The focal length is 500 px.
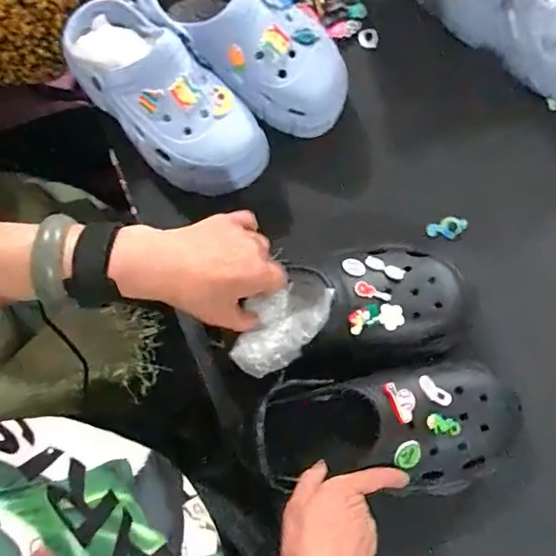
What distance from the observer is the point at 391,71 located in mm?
631

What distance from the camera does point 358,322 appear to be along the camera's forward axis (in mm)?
446

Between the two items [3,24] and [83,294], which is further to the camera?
[3,24]

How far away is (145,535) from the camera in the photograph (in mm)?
307

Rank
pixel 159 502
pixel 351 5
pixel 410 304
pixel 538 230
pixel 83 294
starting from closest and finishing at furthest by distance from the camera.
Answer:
pixel 159 502 < pixel 83 294 < pixel 410 304 < pixel 538 230 < pixel 351 5

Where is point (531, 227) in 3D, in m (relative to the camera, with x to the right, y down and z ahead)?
(0.300, -0.059, 0.578)

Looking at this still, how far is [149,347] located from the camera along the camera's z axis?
64.2cm

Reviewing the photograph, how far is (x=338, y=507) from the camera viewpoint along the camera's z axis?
0.377m

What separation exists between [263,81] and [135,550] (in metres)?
0.447

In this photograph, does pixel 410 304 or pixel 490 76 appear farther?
pixel 490 76

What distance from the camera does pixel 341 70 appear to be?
0.544m

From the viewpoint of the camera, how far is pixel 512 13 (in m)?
0.548

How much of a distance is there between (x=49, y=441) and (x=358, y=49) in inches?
21.98

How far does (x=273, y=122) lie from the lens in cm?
57.2

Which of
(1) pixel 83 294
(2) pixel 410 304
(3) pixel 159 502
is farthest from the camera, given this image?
(2) pixel 410 304

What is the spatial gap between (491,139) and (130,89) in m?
0.413

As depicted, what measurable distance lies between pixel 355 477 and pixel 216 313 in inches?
6.98

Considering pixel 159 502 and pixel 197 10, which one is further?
pixel 197 10

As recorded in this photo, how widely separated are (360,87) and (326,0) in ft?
0.373

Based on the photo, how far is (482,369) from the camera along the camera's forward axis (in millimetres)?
459

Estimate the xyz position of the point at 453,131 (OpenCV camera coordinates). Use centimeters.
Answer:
(21.7, -17.9, 61.3)

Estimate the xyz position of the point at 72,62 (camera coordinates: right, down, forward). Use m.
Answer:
(-0.214, -0.225, 0.555)

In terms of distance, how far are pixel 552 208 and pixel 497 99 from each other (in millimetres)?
148
